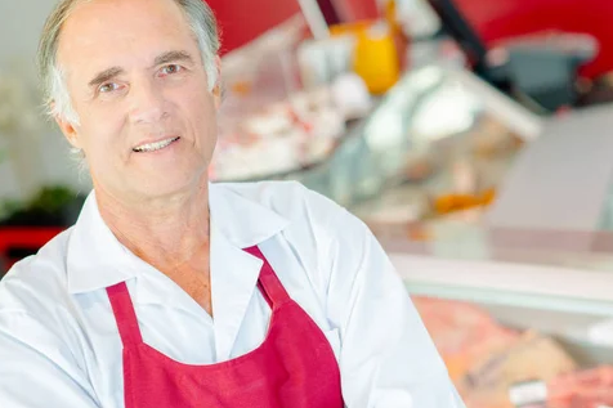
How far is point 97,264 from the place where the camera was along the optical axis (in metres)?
1.32

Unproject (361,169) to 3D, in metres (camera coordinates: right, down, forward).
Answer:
(0.19, -0.12, 3.08)

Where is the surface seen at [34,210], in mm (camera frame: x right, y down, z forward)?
(-1430, 34, 4644)

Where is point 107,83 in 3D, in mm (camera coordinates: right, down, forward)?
(-272, -166, 1211)

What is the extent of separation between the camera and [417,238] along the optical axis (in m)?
2.27

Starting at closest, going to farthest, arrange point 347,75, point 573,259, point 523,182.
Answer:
point 573,259
point 523,182
point 347,75

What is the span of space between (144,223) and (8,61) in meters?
5.08

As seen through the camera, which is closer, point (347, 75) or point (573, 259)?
point (573, 259)

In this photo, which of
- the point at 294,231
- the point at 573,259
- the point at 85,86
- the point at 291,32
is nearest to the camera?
the point at 85,86

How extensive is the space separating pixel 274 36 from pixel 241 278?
325 centimetres

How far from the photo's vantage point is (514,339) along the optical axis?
71.5 inches

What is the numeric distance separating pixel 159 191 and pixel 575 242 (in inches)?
43.8

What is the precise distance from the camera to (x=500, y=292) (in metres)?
1.87

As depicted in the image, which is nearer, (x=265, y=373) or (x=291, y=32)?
(x=265, y=373)

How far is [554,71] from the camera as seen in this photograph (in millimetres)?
3711

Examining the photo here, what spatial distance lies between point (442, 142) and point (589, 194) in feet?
2.15

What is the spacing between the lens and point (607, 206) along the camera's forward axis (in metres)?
2.86

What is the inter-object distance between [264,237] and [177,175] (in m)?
0.22

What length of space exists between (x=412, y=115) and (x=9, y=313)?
2263 mm

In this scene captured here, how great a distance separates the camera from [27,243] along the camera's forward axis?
14.4 ft

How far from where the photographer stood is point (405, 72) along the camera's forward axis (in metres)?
3.60

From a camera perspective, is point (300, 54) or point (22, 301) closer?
point (22, 301)

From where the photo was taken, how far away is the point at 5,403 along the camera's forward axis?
1.14m
